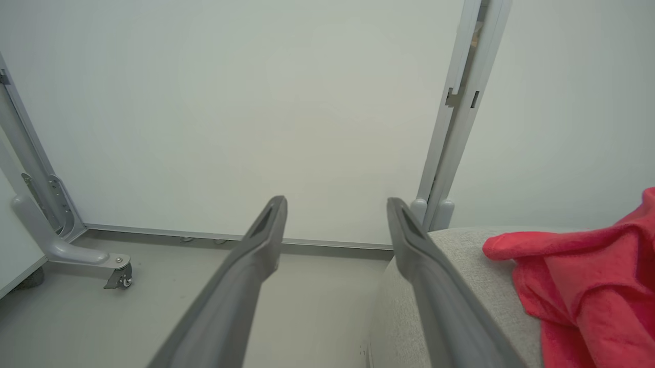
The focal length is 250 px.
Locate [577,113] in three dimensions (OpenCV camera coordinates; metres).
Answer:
(0.546, -0.198, 0.532)

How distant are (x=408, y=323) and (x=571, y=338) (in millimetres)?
144

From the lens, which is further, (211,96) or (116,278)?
(116,278)

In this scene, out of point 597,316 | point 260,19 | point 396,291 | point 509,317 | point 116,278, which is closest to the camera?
point 597,316

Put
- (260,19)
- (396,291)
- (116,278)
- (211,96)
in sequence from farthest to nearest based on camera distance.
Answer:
(116,278)
(211,96)
(260,19)
(396,291)

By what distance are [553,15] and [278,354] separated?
2.809 feet

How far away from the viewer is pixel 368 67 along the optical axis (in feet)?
1.71

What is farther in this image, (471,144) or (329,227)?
(329,227)

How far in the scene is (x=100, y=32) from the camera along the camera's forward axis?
50.5 centimetres

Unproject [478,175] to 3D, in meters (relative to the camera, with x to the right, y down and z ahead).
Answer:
(0.367, -0.071, 0.615)

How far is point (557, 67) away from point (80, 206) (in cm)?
125.1

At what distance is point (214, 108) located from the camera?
1.886 ft

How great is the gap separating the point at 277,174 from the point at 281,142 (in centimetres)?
8.1

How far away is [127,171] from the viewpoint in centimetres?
66.4

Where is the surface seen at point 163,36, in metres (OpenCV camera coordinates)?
(-0.335, -0.343, 0.508)

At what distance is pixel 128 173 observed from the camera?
2.184 ft

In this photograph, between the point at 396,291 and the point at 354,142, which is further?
the point at 354,142

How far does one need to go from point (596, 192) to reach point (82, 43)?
1.25m

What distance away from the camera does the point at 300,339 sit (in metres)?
0.55

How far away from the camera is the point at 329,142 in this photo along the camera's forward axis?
0.60m

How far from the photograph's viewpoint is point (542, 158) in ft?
1.91

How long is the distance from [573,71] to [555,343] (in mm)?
577

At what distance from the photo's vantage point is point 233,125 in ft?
1.95
